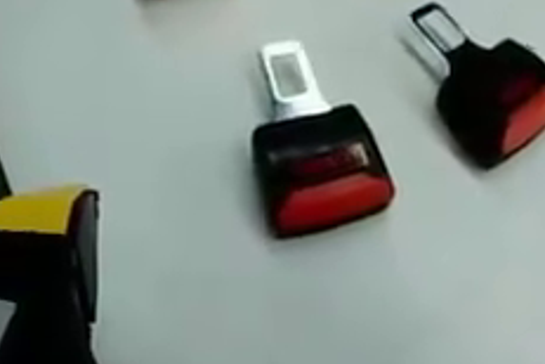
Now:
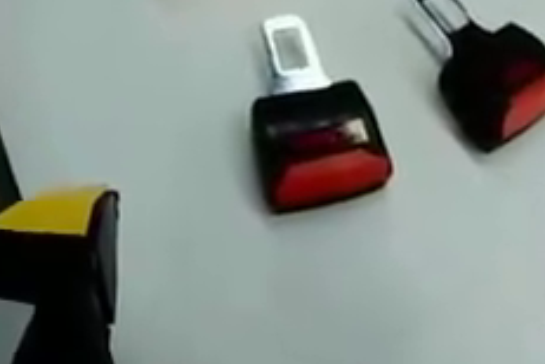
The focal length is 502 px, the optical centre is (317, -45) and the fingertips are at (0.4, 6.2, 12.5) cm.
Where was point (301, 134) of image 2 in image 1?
[303, 159]
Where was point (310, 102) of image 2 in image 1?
[310, 128]
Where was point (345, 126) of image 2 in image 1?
[346, 150]
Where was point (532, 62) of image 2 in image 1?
[529, 78]
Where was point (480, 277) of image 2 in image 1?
[484, 291]
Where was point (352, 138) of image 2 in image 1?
[353, 161]
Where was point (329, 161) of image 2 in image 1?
[331, 186]
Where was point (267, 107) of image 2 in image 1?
[268, 134]
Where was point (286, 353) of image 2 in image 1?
out of view
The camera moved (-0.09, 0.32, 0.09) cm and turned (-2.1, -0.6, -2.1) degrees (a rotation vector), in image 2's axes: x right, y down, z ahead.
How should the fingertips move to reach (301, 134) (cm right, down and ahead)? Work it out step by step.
Match in image 1: (303, 159)
Lens distortion: too large to triangulate
Estimated depth ≈ 18.9 cm
Right of the camera ≈ -0.6 cm
Down from the camera ≈ 7.0 cm
Offset = (right, down, depth) - fingertips = (-0.6, 7.0, 18.9) - (0.4, 6.2, 12.5) = (-1.0, 0.8, 6.4) cm
If I closed now, would that point be between the fingertips? no
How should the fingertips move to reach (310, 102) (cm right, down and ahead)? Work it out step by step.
Match in image 1: (310, 128)
Lens distortion: small
With the camera's turn undone = (310, 128) rotated by (2.1, 0.6, 2.1) degrees = (309, 107)
Disparity in y = 107 - 102 = 5 px, too small to triangulate
Estimated depth ≈ 20.0 cm
Right of the camera = (x - centre x) * depth / focal length = (310 - 317) * 20.0 / 502 = -0.3 cm
Down from the camera = (y - centre y) * depth / focal length = (102 - (-45)) * 20.0 / 502 = 5.9 cm
Offset = (right, down, depth) - fingertips = (-0.3, 5.9, 20.0) - (0.4, 6.2, 12.5) = (-0.7, -0.3, 7.5) cm
If I closed now, would that point be between the fingertips? no
